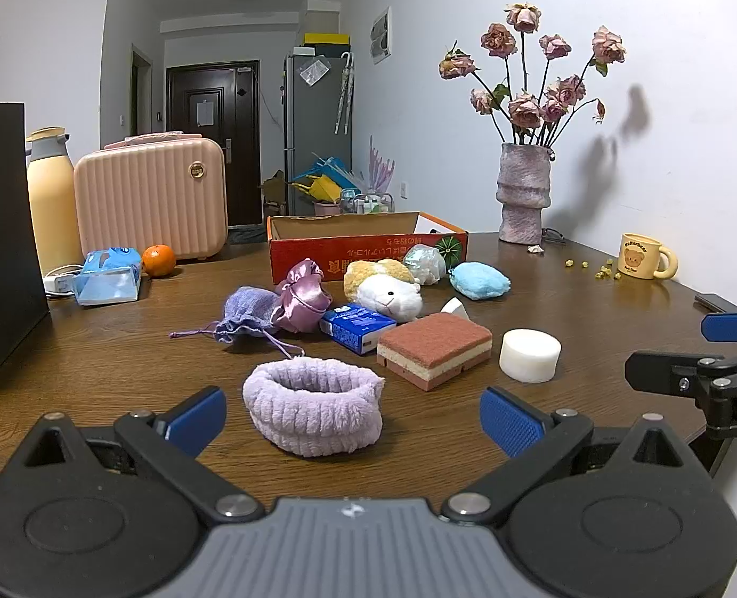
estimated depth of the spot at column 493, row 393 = 13.3 centimeters
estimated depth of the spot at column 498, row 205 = 135.0 centimeters
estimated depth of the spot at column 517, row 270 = 69.7 centimeters
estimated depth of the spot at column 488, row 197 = 141.1 centimeters
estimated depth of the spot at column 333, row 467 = 25.5 centimeters
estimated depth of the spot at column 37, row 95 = 183.9 centimeters
